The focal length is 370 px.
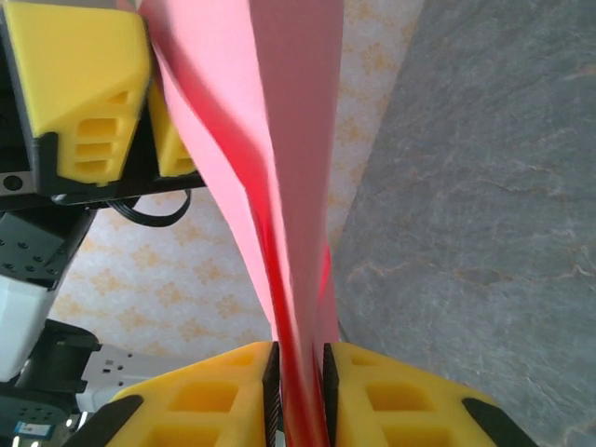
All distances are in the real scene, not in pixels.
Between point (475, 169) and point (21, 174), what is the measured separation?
0.39 metres

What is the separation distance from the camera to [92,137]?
4.06 inches

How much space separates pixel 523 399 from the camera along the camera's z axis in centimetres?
27.4

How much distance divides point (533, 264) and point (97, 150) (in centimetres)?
31.8

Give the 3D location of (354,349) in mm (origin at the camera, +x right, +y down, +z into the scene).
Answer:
(12, 30, 83)

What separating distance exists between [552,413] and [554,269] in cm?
10.2

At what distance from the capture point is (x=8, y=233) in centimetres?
22.6

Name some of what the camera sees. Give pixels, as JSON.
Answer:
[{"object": "pink paper", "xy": [289, 140]}]

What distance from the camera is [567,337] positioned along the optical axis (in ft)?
0.84

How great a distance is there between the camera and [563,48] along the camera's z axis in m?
0.32

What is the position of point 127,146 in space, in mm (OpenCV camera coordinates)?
(-55, -23, 114)

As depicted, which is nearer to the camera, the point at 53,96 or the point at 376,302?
the point at 53,96

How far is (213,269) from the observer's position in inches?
29.45

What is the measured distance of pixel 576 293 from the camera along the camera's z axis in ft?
0.84

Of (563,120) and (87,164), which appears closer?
(87,164)

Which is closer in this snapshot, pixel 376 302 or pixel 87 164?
pixel 87 164

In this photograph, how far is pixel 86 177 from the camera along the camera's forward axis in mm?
122

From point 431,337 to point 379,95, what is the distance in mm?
490
